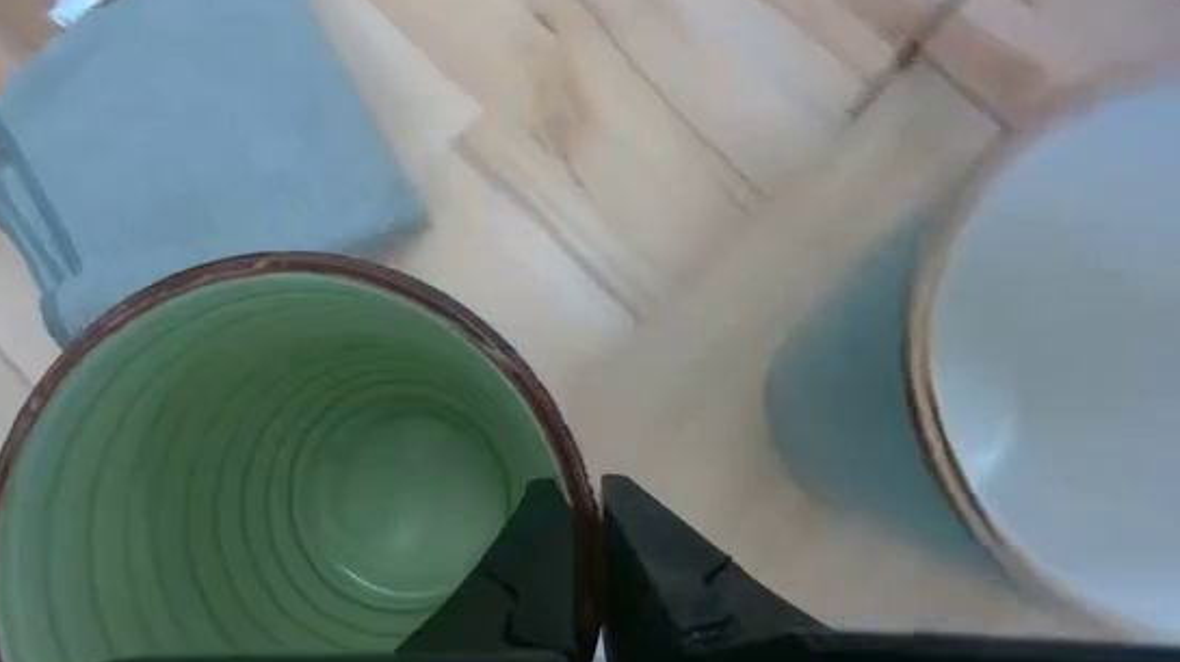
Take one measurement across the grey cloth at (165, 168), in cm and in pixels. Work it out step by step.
True size ≈ 15.8 cm
Endpoints: (21, 248), (343, 71)
Apparent size = √((343 − 21)² + (248 − 71)²) = 367 px
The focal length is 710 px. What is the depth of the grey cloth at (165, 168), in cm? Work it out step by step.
Depth = focal length × true size / apparent size = 710 × 15.8 / 367 = 30.6 cm
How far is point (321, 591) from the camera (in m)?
0.141
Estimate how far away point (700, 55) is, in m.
0.286
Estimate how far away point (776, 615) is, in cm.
6.4
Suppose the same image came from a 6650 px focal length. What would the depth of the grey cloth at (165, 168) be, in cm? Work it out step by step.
Depth = focal length × true size / apparent size = 6650 × 15.8 / 367 = 286.3 cm
